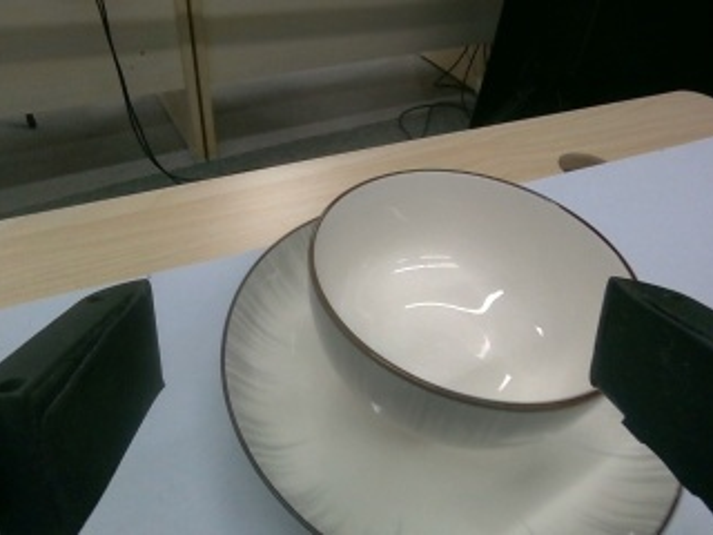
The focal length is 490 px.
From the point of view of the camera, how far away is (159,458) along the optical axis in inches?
7.16

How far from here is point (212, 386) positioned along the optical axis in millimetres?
206

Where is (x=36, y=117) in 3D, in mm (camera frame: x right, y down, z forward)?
(-1066, -502, 1535)

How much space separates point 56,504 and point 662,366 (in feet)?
0.295

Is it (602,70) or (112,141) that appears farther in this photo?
(112,141)

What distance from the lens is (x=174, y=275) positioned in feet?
0.813

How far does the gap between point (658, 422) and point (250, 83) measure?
77.87 inches

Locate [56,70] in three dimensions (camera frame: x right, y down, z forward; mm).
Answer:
(-704, -464, 1085)

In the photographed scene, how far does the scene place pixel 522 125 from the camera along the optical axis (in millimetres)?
448

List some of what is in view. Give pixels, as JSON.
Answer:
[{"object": "bowl", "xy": [460, 297]}]

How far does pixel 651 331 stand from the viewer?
8.1cm

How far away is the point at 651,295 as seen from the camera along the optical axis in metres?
0.084

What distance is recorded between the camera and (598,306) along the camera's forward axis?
0.606 ft

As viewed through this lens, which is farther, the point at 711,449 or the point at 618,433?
the point at 618,433

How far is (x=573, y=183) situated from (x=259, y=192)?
0.726 feet

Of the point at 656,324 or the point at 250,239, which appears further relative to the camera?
the point at 250,239

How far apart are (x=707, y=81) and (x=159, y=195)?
1134 millimetres

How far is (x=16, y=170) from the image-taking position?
134.3 cm
